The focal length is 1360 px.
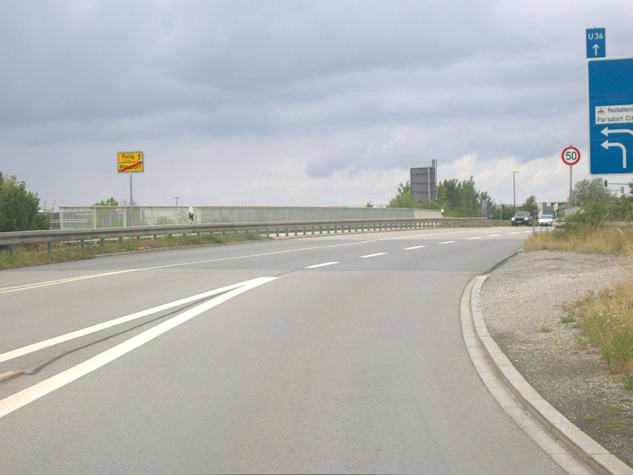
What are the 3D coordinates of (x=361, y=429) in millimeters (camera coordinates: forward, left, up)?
(9791, -322, -1372)

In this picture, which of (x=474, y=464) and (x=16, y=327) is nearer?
(x=474, y=464)

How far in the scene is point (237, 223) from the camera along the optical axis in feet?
192

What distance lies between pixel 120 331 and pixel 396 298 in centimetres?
640

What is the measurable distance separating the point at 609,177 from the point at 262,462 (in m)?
33.9

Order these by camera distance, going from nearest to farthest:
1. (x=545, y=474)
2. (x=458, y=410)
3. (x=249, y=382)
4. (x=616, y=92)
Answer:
1. (x=545, y=474)
2. (x=458, y=410)
3. (x=249, y=382)
4. (x=616, y=92)

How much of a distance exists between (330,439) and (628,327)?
5.33 meters

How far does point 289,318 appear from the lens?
1901 centimetres

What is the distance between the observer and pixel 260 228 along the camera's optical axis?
5225cm

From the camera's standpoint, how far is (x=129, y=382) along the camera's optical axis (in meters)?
12.3

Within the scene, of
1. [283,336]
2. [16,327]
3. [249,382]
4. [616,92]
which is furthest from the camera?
[616,92]

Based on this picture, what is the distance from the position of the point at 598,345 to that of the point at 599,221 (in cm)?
2508

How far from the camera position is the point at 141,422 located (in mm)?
10000

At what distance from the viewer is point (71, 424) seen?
9.88m

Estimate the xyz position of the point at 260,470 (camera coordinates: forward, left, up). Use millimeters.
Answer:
(8214, 340, -1400)

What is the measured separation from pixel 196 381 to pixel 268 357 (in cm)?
208

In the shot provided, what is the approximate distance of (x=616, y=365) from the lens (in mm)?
12298

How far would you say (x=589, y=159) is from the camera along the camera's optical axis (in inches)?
1616

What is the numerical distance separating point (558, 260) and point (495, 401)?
20779 mm

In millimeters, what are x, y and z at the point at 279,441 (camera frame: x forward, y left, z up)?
(9235, 249, -1378)

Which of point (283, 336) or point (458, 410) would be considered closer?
point (458, 410)

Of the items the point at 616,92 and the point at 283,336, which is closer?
the point at 283,336

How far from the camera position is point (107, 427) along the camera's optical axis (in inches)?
381
